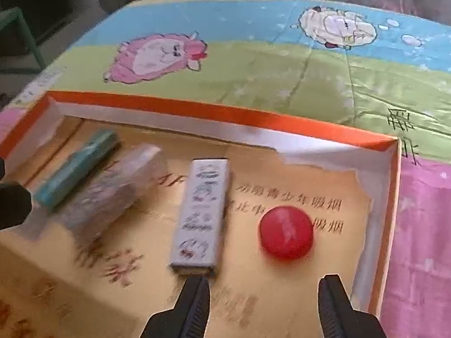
What would you say the width of the red cap at (x=286, y=229) is? Round it. Tell me briefly.
=> Approximately 3 centimeters.
Could you estimate how far the red cap at (x=286, y=229) is from the camera? Round it. Tell me briefly.
=> 18 centimeters from the camera.
